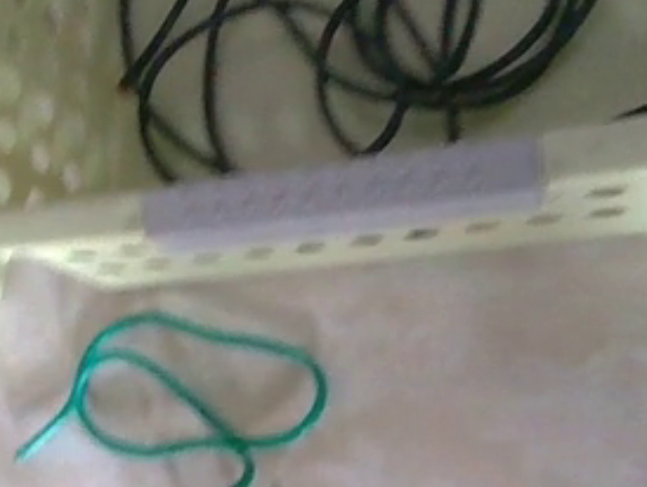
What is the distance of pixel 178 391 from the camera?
261mm

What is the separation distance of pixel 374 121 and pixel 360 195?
0.096 m

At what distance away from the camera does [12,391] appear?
28.1 cm

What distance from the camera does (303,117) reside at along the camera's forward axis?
0.278 m

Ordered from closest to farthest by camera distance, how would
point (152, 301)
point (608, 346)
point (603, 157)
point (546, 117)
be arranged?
point (603, 157) → point (608, 346) → point (546, 117) → point (152, 301)

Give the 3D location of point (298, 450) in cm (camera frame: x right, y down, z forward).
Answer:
(-0.7, 5.5, 25.0)

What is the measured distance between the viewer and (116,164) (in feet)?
0.956

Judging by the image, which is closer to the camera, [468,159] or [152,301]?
[468,159]

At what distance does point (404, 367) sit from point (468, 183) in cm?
9.0

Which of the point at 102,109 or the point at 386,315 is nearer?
the point at 386,315

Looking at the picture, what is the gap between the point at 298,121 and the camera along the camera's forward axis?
27.8 centimetres

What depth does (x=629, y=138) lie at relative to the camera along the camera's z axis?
165 mm

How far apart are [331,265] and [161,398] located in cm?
6.2

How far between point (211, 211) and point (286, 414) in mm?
89

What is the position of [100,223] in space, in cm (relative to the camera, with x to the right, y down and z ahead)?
(-4.7, -0.4, 19.2)

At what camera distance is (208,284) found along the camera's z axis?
27.3 cm

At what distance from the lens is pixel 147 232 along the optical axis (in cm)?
18.9

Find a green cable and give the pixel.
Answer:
(208, 426)
